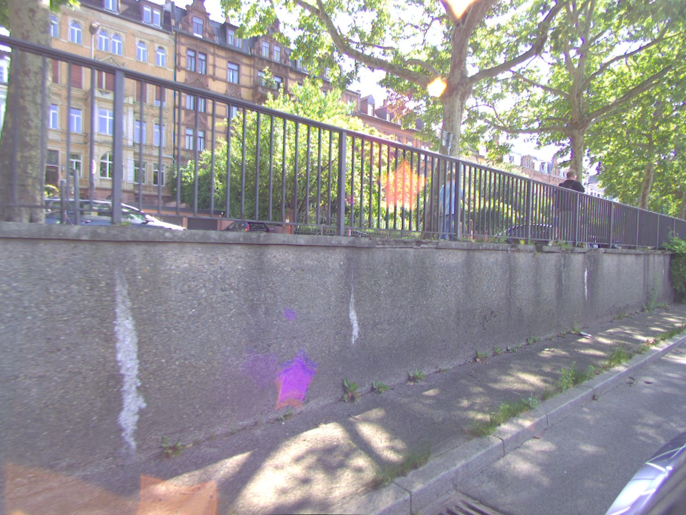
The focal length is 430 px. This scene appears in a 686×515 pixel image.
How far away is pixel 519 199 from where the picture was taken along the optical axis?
21.3 ft

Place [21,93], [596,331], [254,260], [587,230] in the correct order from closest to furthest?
[21,93], [254,260], [596,331], [587,230]

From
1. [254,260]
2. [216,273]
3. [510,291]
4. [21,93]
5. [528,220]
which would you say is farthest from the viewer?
[528,220]

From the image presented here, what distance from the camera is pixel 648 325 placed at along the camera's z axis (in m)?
8.45

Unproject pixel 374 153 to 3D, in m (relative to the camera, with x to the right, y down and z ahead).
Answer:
(0.32, -1.01, 4.31)

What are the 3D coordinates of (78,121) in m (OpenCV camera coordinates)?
(-1.63, -0.81, 2.52)

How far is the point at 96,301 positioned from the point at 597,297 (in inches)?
341

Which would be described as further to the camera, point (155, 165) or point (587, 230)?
point (155, 165)

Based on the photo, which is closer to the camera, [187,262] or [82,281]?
[82,281]

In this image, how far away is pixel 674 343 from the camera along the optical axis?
7.12 metres

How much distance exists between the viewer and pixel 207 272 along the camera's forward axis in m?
2.97

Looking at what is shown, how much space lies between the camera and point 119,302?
101 inches

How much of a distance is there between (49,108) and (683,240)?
15.5 metres

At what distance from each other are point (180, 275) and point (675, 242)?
583 inches

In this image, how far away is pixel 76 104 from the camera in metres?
2.44

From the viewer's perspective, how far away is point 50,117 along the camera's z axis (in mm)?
2440

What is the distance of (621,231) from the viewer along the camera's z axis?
32.7 ft

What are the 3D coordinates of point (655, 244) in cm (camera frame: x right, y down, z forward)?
(838, -33, 1201)

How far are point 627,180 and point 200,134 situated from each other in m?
41.1

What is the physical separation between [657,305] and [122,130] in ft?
39.4

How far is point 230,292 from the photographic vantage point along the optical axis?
3.06m

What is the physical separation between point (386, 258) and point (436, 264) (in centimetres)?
84
